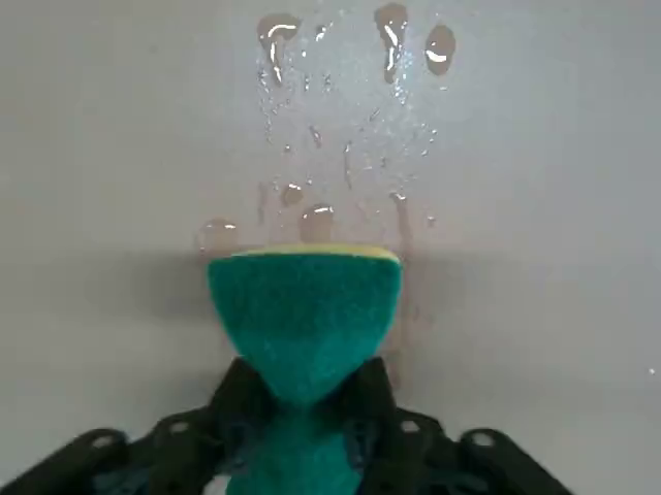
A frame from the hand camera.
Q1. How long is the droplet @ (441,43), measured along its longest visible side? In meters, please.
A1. 0.018

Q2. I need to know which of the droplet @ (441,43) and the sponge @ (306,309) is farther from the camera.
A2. droplet

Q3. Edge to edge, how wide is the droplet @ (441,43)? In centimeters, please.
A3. 1.1

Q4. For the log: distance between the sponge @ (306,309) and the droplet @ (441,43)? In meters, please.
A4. 0.118

